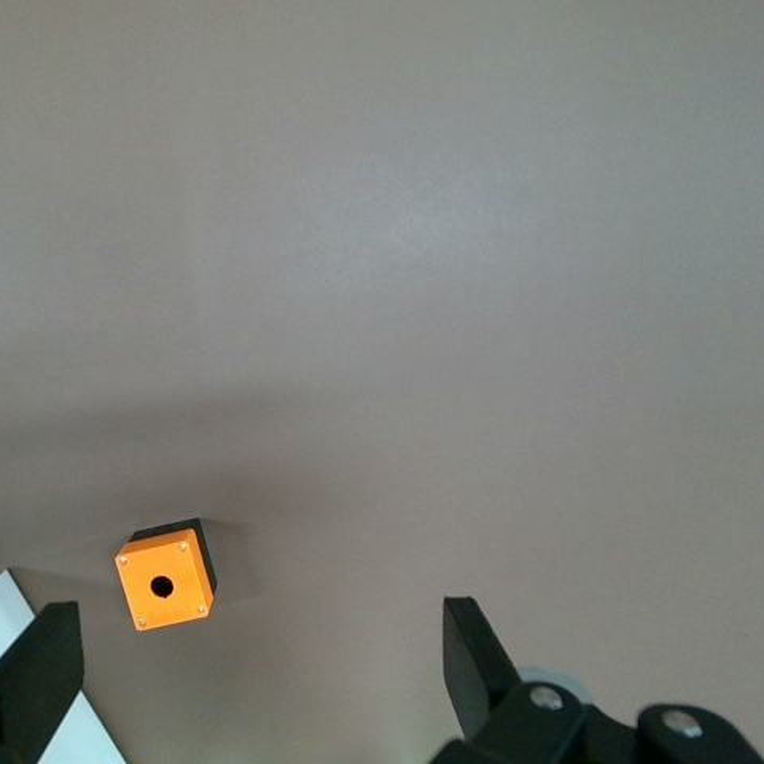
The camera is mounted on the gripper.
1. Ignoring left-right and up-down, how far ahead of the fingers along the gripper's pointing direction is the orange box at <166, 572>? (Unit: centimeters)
39.9
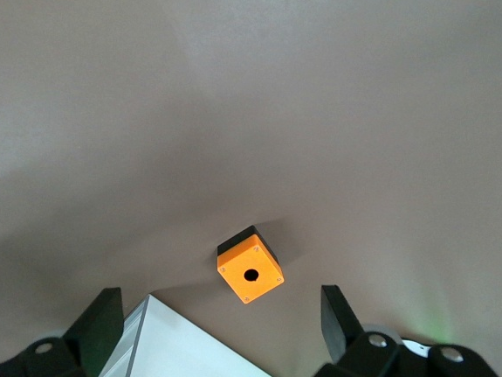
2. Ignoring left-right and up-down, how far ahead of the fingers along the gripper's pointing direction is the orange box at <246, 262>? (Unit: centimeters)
31.9
